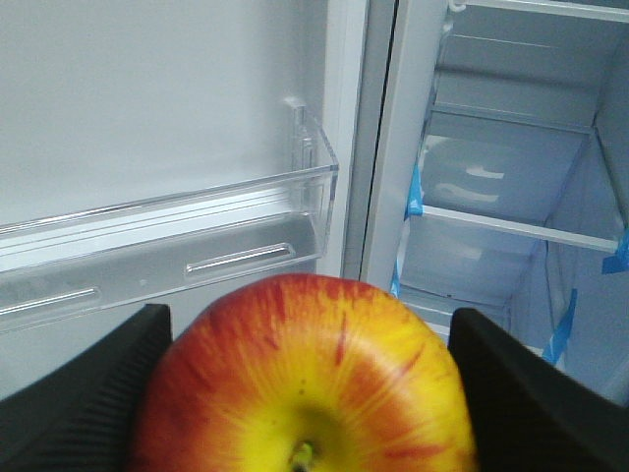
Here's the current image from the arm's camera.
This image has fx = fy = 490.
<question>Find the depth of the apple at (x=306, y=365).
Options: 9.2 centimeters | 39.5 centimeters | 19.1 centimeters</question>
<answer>9.2 centimeters</answer>
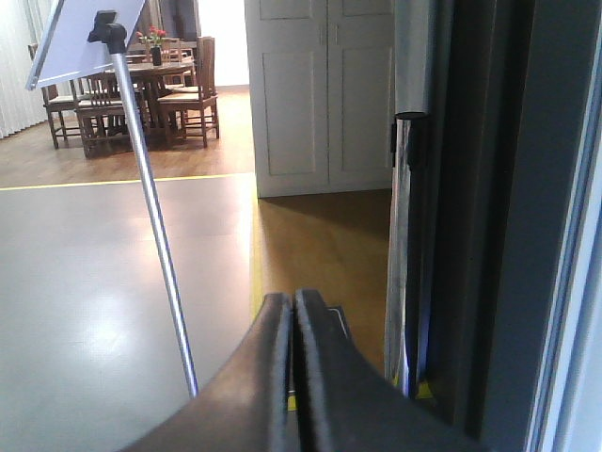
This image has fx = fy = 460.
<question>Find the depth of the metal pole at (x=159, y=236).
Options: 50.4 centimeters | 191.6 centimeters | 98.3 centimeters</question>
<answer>98.3 centimeters</answer>
